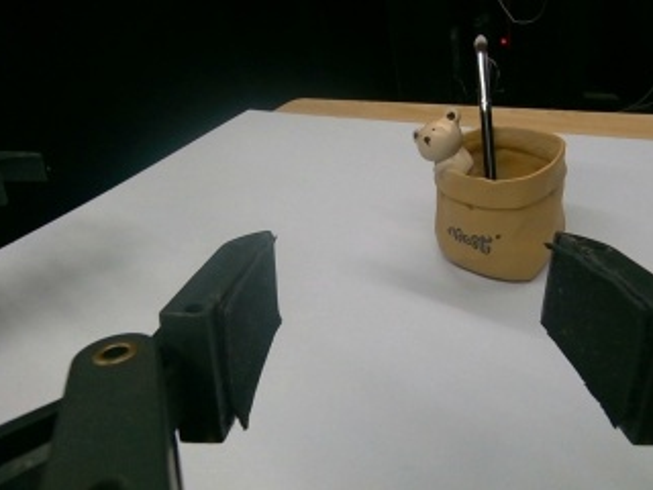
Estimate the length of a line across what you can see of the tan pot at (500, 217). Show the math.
True size ≈ 10.0 cm
Opposite edges: (497, 277), (505, 126)
Size in pixels = √((505 − 497)² + (277 − 126)²) = 151 px
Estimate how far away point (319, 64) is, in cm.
124.3
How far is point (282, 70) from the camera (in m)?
1.136
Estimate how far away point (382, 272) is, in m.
0.324
